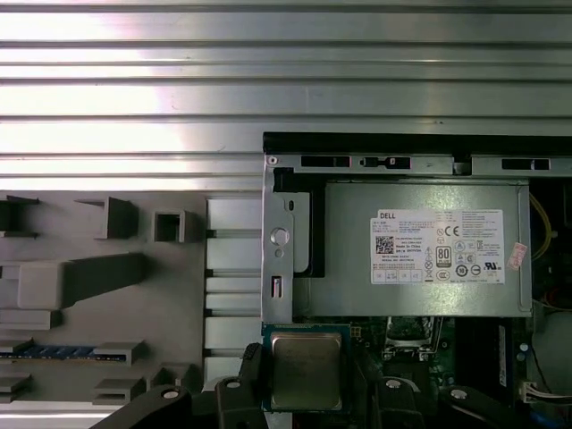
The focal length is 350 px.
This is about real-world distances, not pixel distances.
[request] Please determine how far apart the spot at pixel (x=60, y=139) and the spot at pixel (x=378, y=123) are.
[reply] 33.2 centimetres
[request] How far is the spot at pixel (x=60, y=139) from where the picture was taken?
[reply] 36.4 centimetres
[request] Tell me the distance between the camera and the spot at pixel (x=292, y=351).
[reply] 14.8 centimetres
